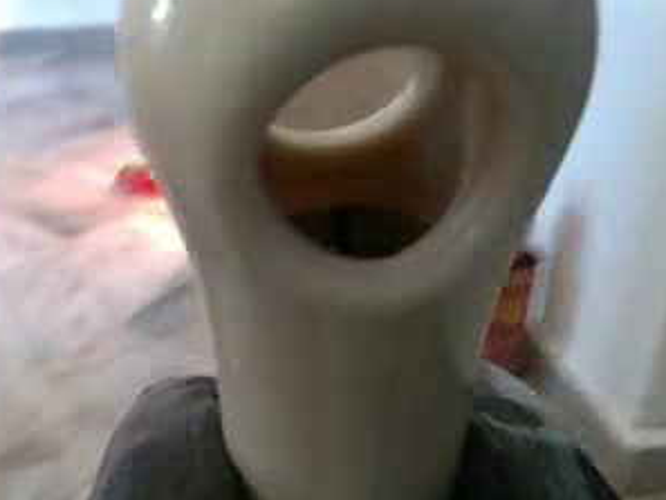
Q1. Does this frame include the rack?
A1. no

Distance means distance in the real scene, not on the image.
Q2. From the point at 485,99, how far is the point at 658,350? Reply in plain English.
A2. About 44.4in.

